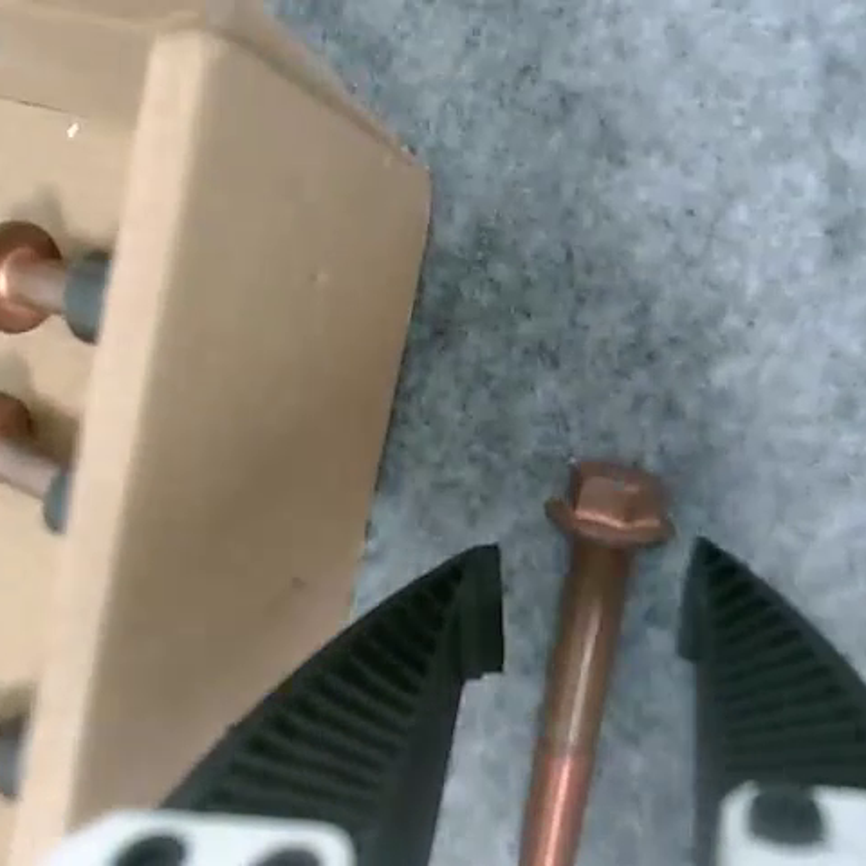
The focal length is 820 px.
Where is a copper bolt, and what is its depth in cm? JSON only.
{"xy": [587, 686], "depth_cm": 12.7}
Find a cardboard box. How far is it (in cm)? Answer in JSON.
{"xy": [248, 361], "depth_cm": 9.5}
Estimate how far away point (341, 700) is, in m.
0.091
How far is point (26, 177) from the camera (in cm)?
15.1
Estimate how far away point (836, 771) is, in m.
0.081
